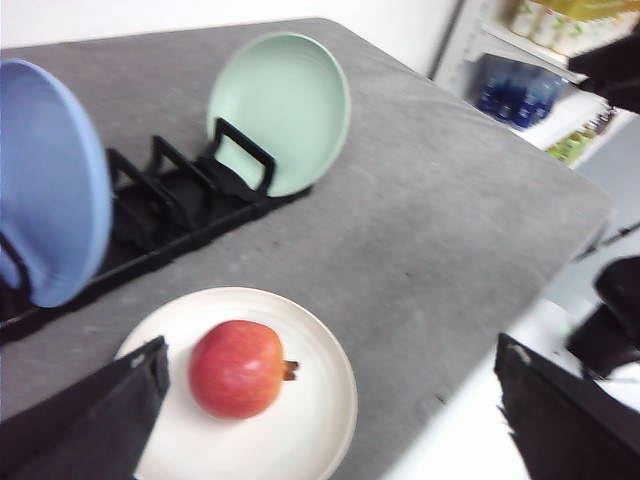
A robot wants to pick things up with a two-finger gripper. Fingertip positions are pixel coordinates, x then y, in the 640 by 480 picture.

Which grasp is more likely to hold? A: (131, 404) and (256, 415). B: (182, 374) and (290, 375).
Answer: B

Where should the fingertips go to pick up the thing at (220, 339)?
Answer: [[180, 360], [293, 379]]

